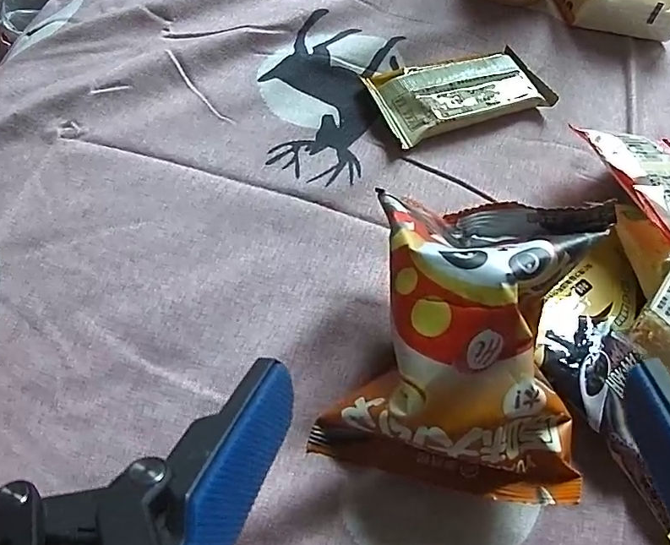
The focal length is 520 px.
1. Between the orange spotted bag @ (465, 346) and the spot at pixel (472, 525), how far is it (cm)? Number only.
6.6
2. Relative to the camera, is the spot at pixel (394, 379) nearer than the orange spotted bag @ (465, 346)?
No
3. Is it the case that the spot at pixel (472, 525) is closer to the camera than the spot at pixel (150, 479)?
No
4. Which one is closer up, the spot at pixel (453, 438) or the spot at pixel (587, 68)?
spot at pixel (453, 438)
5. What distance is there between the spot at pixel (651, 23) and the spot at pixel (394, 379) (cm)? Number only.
30.6
